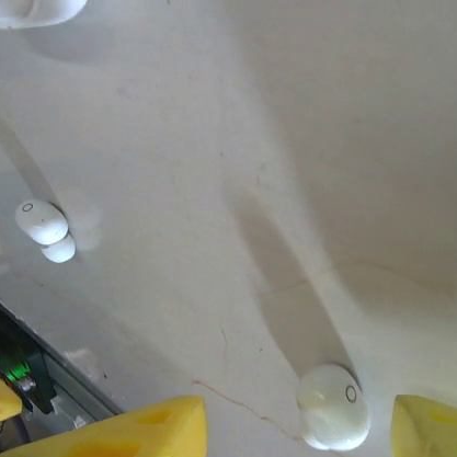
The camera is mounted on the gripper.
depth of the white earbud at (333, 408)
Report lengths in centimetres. 10.5 cm
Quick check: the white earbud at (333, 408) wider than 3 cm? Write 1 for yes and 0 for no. 0
